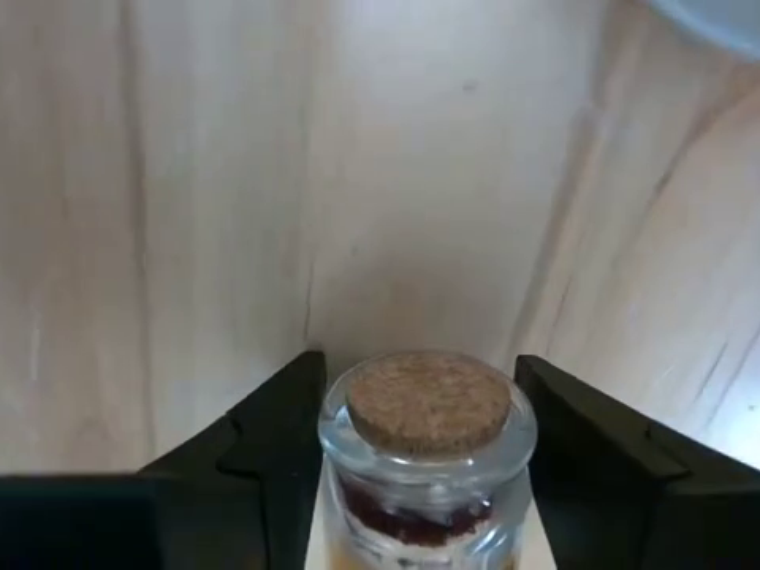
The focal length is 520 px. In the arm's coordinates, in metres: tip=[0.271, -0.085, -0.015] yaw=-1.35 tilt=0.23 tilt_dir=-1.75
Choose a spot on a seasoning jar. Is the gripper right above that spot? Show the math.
Seasoning jar: pixel (428, 420)
Going straight down, the gripper lands at: (425, 374)
Offset right in the image: about -0.008 m
Offset up in the image: about 0.011 m (measured in the arm's xy plane; from this camera angle, the point appears below the landing spot)
Image right, in the arm's axes = (cos(yaw), sin(yaw)) = (cos(-1.35), sin(-1.35)) = (0.219, -0.976)
Image up, in the arm's axes = (-sin(yaw), cos(yaw)) = (0.976, 0.219)
Move = offset right * image right + offset up * image up = -0.008 * (0.219, -0.976) + 0.011 * (0.976, 0.219) = (0.009, 0.010) m
Target = tip + move = (0.271, -0.085) + (0.009, 0.010) = (0.280, -0.075) m
Length of the move = sqrt(0.009^2 + 0.010^2) = 0.013 m
Lined up (within 0.02 m)? 0.013 < 0.02, so yes
